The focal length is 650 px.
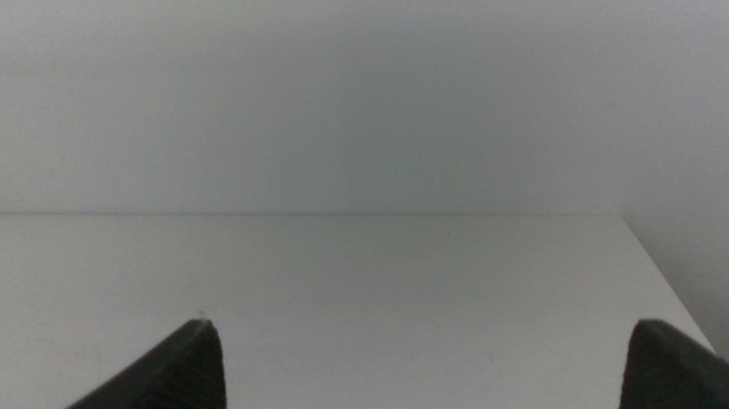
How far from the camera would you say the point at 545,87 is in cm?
60.6

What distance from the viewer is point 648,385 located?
0.11 metres

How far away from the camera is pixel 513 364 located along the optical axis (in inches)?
17.44

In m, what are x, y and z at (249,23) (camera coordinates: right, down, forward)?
(-0.105, -0.164, 0.598)

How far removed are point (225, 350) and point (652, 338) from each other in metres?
0.39

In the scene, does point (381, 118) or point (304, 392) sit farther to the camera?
point (381, 118)

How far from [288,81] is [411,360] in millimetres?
298

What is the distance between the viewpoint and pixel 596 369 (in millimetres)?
436

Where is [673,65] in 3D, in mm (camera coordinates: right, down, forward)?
(280, -126, 591)

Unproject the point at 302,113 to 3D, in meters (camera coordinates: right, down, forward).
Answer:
(-0.059, -0.087, 0.630)

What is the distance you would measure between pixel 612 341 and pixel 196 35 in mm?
439

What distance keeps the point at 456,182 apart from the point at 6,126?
17.61 inches

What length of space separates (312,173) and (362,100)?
0.09 metres

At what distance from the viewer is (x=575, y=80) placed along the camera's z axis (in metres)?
0.60

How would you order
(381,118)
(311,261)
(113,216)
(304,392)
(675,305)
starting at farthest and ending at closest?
(113,216)
(381,118)
(311,261)
(675,305)
(304,392)

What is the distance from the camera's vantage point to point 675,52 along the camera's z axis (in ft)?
1.92

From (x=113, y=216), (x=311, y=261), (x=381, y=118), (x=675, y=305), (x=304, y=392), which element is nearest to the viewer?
(x=304, y=392)

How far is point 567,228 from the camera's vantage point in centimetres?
64.0

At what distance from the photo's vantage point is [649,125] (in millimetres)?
614

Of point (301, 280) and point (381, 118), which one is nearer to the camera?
point (301, 280)

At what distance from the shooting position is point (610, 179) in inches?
25.14

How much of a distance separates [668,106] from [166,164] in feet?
1.60
